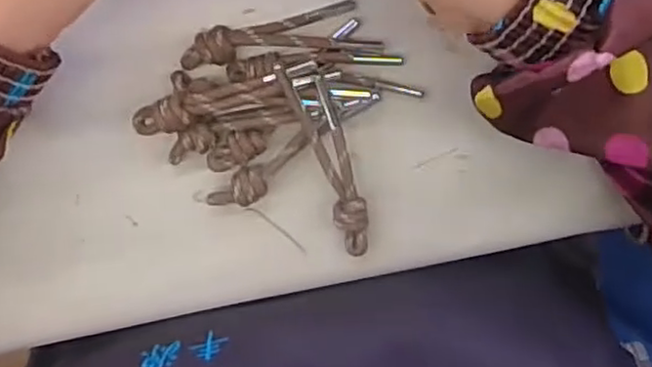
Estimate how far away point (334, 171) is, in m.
0.301
